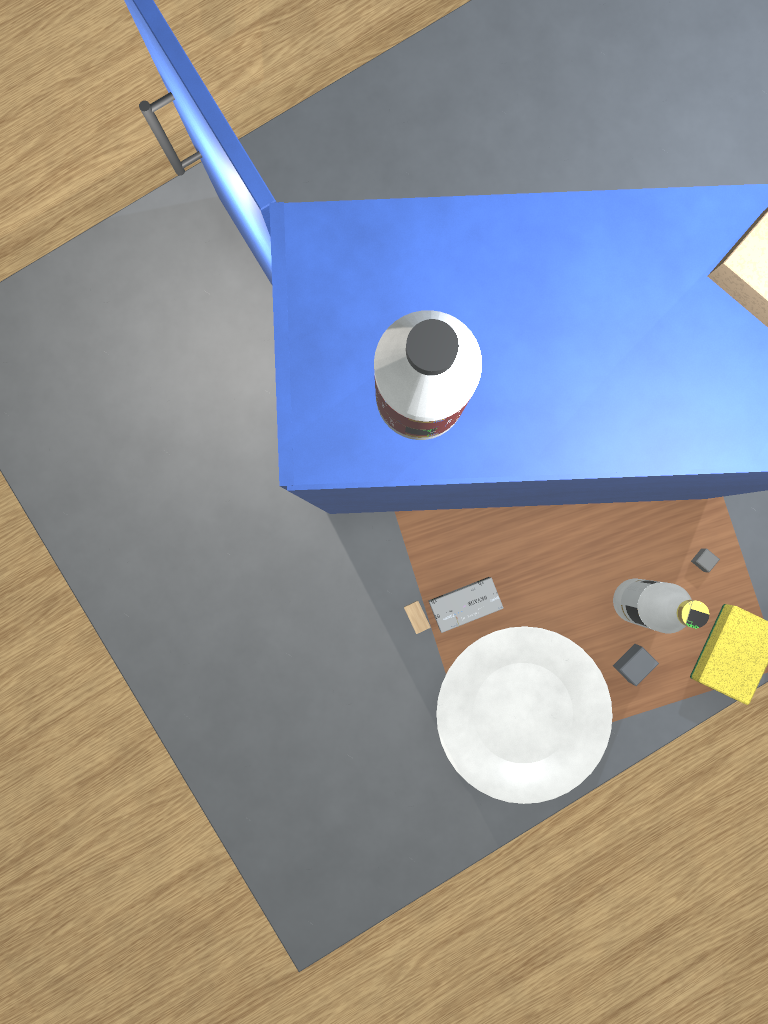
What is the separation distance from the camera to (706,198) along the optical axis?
67.9 cm

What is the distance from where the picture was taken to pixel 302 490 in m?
0.68

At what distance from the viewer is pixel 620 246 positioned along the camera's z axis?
678 mm

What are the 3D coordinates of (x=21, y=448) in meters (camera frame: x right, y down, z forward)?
(-0.493, -0.086, 1.198)

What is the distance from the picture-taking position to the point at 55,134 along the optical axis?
196.5cm

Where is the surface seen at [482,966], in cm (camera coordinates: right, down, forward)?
(21.2, 97.9, 189.8)

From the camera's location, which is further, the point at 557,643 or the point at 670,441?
the point at 557,643

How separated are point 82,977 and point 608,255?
1899 mm

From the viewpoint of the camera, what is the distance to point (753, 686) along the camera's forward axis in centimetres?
114.7

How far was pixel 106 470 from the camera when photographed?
119.7 centimetres

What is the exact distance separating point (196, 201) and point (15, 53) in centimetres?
112.3

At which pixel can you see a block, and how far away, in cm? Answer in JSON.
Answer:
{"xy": [635, 664], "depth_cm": 114.9}

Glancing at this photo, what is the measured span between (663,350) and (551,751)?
2.203ft

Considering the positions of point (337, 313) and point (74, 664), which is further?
point (74, 664)

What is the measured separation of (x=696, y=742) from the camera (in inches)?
75.41

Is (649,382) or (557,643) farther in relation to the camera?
(557,643)

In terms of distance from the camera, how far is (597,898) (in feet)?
6.25

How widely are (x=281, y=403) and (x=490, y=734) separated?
67.1 centimetres
